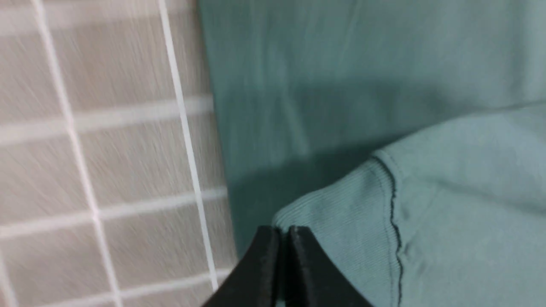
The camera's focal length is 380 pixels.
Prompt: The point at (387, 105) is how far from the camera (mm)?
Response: 187 mm.

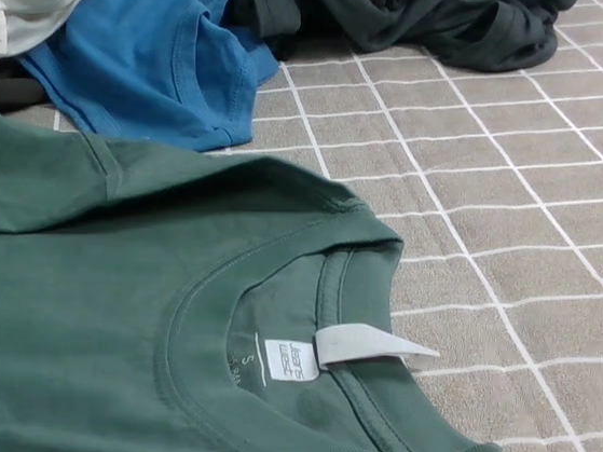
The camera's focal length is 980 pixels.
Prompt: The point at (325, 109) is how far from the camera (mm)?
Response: 600 mm.

